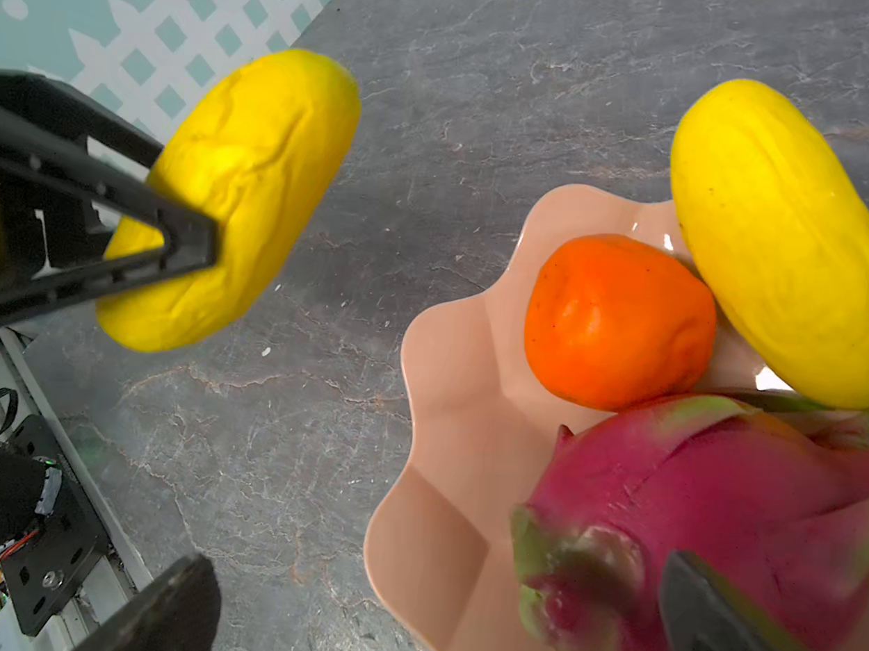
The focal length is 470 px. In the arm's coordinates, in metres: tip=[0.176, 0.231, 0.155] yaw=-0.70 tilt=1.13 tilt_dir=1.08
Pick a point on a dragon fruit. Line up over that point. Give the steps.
Dragon fruit: pixel (709, 499)
Going straight down, the gripper lands at: (525, 617)
Offset right in the picture ≈ 0.061 m
Offset up in the picture ≈ 0.024 m
Picture right, in the arm's axes = (cos(yaw), sin(yaw)) = (cos(-0.70), sin(-0.70)) = (0.765, -0.644)
Picture up, in the arm's axes = (-sin(yaw), cos(yaw)) = (0.644, 0.765)
Move = offset right × picture right + offset up × picture up = 0.061 × (0.765, -0.644) + 0.024 × (0.644, 0.765) = (0.062, -0.021) m
New position = tip + move = (0.176, 0.231) + (0.062, -0.021) = (0.238, 0.210) m
Length of the move = √(0.062² + (-0.021)²) = 0.065 m
Lined up before the move (within 0.02 m)? 0.065 ≥ 0.02, so no
